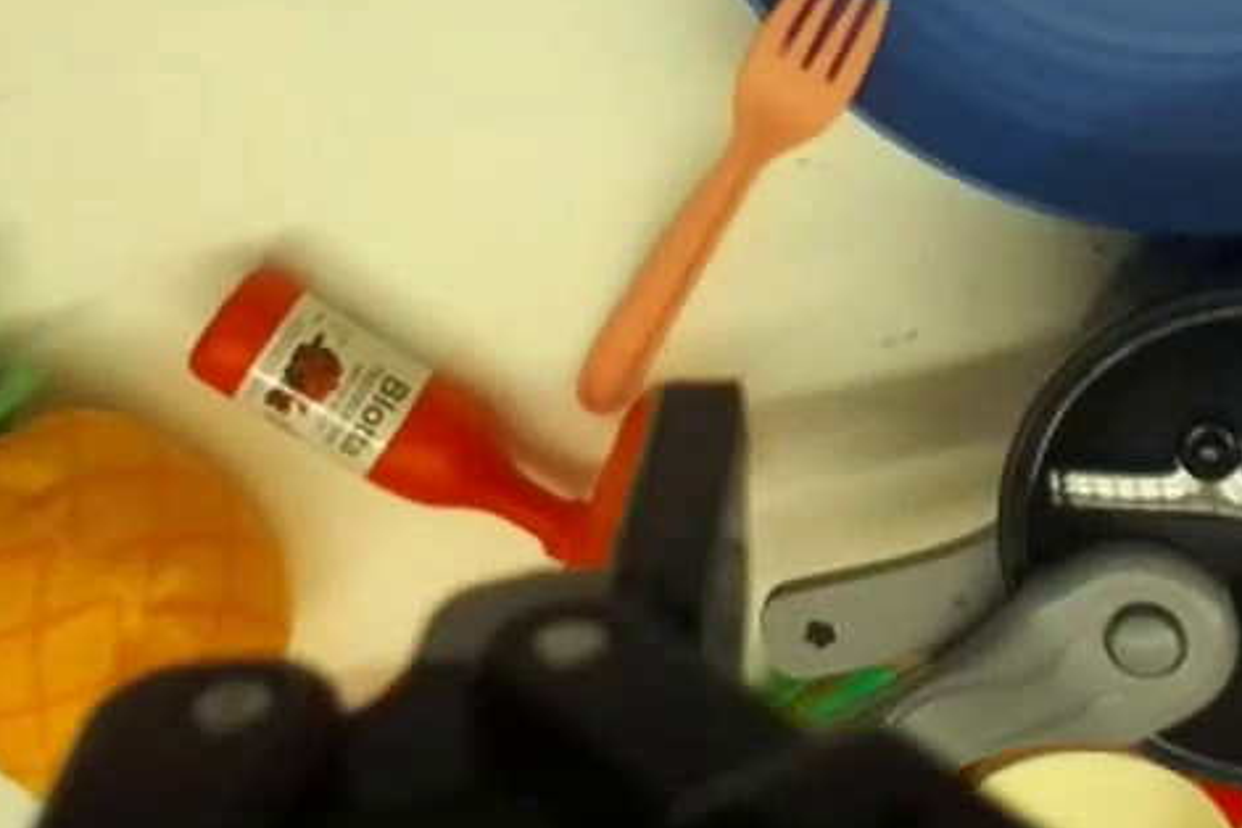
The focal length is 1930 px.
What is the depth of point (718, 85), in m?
0.482
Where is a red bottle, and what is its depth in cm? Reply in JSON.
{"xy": [296, 354], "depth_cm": 48.2}
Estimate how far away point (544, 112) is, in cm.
48.7
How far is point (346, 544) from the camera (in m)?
0.538
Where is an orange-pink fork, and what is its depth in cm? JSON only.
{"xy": [824, 32], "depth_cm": 44.0}
